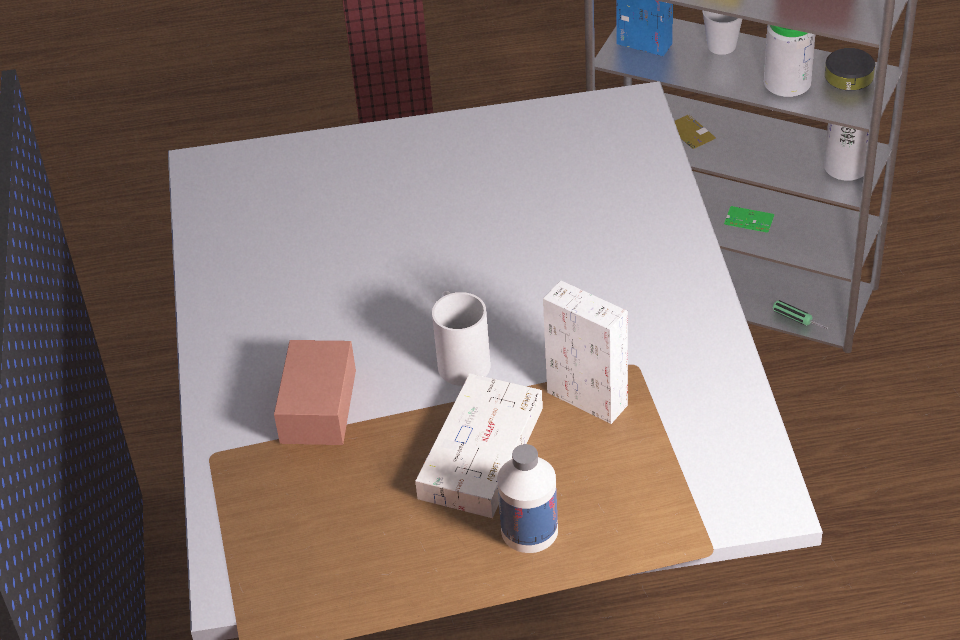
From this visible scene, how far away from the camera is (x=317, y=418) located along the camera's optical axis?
2.308m

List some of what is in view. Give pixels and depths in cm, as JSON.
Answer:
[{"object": "bottle", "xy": [527, 501], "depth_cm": 213.5}]

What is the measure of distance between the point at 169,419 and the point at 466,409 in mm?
1280

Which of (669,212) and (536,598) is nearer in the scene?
(669,212)

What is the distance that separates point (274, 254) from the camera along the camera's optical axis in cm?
260.3

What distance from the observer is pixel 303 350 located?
2384mm

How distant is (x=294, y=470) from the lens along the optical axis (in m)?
2.317

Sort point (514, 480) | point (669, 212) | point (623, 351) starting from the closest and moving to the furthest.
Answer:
1. point (514, 480)
2. point (623, 351)
3. point (669, 212)

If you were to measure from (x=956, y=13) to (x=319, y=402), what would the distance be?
7.988 ft

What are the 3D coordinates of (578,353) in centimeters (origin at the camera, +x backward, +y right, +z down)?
(-228.8, 12.3, 4.2)

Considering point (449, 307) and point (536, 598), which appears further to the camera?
point (536, 598)

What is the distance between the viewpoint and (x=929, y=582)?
3104 millimetres

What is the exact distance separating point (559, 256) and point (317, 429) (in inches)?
18.08

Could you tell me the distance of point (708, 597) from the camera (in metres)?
3.109

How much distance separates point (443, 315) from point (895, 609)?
1.119 metres

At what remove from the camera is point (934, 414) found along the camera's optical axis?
11.044ft

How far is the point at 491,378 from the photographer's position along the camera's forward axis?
7.739ft

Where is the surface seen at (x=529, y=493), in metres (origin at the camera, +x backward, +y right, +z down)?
(-2.133, 0.058, 0.202)
